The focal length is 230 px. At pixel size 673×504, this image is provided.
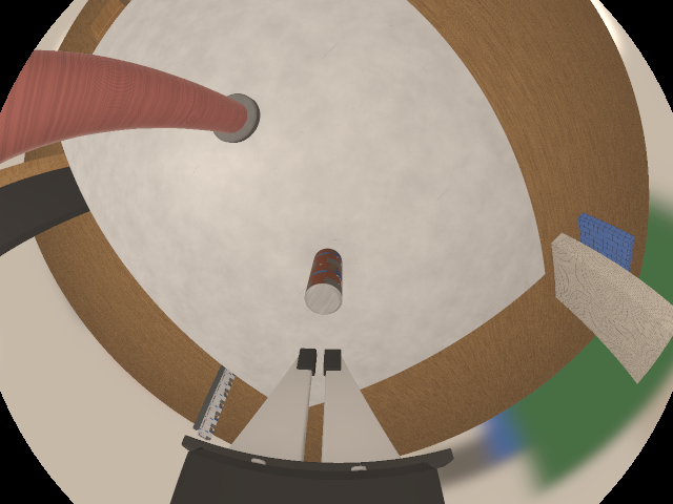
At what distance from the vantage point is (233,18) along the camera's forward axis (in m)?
0.235

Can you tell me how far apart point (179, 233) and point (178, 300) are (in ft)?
0.645

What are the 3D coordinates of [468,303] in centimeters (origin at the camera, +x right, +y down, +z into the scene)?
(31.6, 12.5, 47.0)

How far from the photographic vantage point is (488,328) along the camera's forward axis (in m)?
1.639

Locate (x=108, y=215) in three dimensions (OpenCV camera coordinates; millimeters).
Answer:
(-626, -100, 392)

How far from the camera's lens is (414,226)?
0.400 meters

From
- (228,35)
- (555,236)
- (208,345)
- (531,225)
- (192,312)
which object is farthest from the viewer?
(555,236)

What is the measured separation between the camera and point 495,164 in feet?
1.130

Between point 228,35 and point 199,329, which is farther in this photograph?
point 199,329

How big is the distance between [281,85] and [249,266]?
34.9 cm

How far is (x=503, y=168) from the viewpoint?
0.346 meters

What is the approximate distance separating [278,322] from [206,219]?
0.277 metres

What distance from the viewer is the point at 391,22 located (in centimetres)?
24.7

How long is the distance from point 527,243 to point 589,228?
192.0 centimetres

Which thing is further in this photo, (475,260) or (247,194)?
(475,260)

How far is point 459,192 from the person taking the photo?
372 mm

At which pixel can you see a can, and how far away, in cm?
(325, 282), 30.2 cm

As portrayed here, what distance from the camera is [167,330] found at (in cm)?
173.6
